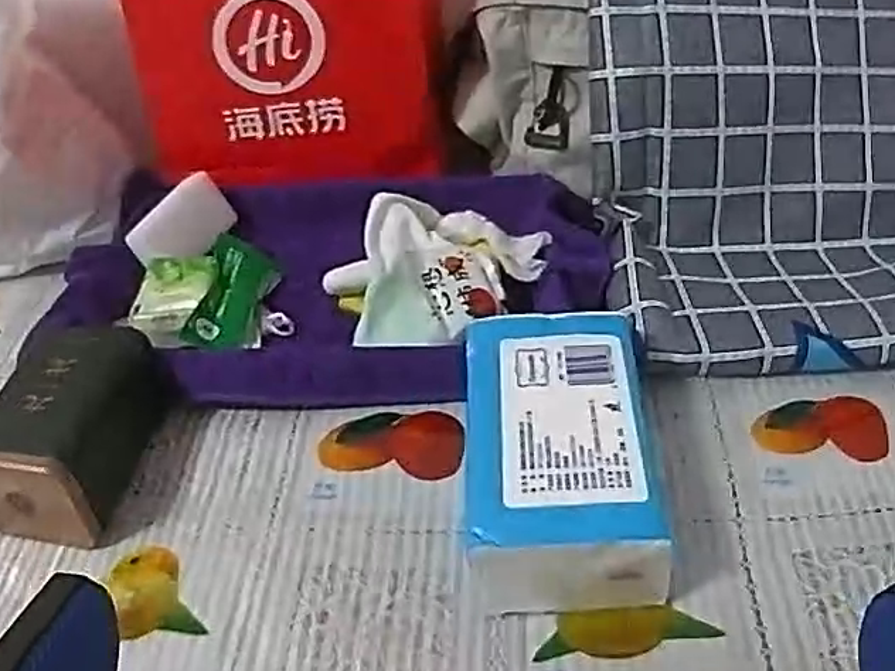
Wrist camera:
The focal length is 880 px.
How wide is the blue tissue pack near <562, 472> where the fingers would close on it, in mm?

approximately 88 mm

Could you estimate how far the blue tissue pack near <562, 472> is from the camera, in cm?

approximately 39.0 cm

